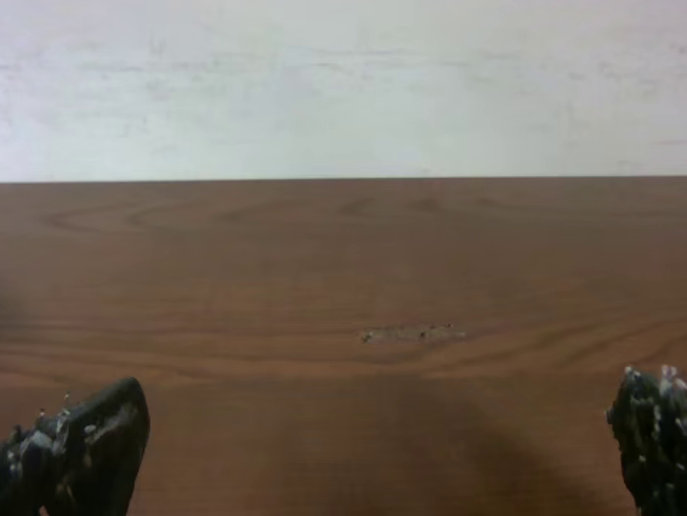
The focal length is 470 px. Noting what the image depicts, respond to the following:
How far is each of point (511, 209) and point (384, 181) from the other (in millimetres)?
165

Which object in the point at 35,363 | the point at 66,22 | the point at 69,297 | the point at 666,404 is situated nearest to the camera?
the point at 666,404

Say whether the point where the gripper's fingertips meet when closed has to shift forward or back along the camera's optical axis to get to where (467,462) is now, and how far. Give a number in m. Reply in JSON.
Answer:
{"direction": "forward", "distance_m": 0.170}

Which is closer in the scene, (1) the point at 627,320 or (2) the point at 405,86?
(1) the point at 627,320

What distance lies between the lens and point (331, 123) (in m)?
0.573

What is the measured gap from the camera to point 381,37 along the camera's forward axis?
0.521 m

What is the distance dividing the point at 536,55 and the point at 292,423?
0.487 metres

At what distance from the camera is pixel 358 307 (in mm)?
387

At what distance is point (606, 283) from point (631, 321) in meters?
0.053

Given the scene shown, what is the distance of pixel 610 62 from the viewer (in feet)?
1.738

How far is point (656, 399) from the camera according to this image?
0.079 m

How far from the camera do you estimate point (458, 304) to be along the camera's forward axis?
1.263 ft

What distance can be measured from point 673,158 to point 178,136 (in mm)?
644

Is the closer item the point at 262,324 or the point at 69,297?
the point at 262,324

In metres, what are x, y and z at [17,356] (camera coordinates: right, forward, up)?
(-0.237, 0.351, -0.072)

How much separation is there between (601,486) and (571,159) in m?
0.458

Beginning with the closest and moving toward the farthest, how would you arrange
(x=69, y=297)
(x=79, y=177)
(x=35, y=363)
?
(x=35, y=363) < (x=69, y=297) < (x=79, y=177)

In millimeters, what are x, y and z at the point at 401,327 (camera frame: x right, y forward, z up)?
(46, 364, -55)

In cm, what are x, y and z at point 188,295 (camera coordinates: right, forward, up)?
(-13.2, 40.6, -3.2)

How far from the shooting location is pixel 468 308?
0.381 m

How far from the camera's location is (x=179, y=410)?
0.304 meters

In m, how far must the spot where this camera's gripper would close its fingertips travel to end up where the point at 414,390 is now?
0.226

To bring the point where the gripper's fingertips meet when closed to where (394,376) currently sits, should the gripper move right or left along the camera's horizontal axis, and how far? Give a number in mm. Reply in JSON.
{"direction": "right", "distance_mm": 30}

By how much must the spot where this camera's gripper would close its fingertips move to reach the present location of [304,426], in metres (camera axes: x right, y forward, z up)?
(-0.029, 0.196, -0.070)

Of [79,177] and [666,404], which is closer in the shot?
[666,404]

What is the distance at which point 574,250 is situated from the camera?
0.452 m

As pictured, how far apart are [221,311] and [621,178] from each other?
1.762 feet
